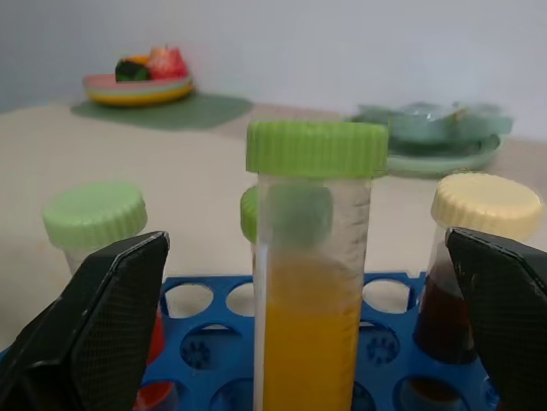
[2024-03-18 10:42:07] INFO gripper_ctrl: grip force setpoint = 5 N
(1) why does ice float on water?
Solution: Ice floats because water expands as it freezes, making ice less dense than liquid water.
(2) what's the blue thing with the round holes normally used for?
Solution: Holding tubes upright
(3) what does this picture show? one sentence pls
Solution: A wrist-camera view of dark gripper fingers around a capped tube, with more tubes in a rack and dishes on the table behind.
(4) Tell me the distance from the viewpoint to the green-capped yellow tube seen at column 309, row 299. Roughly is fine.
Solution: ~4 in.
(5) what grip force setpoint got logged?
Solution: The logged grip force setpoint was 5 N.
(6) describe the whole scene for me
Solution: A clear tube with a green screw cap and yellow-orange contents stands between two dark gripper fingers, in front of a blue rack holding other capped tubes. Behind it is a pale tabletop with a plate of colorful food-like items on a green mat at the left and some greenish translucent dishware at the right. The background is a plain light wall.
